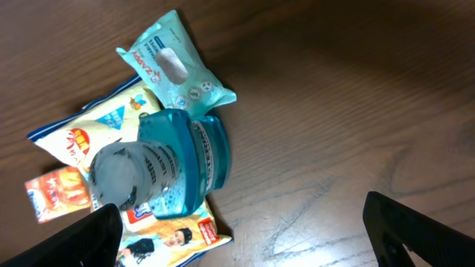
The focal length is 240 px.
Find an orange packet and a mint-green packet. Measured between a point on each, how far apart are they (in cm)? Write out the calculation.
Orange packet: pixel (58, 196), depth ≈ 27.5 cm
Mint-green packet: pixel (162, 55), depth ≈ 25.1 cm
Gap in the image plane ≈ 20.0 cm
Depth gap = 27.5 - 25.1 = 2.4 cm
Total distance = √(gap in the image plane² + depth gap²) = √(20.0² + 2.4²) = 20.1 cm
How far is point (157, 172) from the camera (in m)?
0.112
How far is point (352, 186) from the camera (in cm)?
25.5
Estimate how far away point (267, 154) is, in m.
0.270
